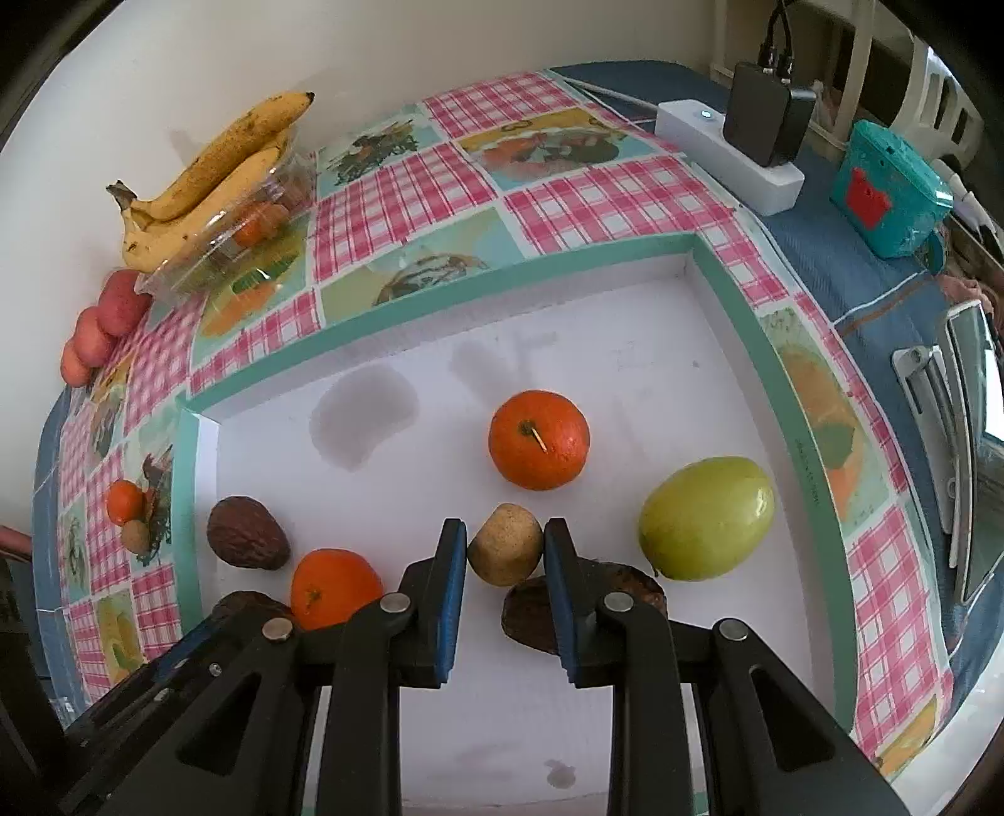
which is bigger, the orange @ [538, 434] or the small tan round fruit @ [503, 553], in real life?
The orange
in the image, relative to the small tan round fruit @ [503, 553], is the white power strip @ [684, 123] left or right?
Right
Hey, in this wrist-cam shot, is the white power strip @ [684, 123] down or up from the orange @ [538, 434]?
Up
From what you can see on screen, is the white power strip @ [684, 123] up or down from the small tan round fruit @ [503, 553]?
Up
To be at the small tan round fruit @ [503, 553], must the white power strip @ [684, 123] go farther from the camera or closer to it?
Closer
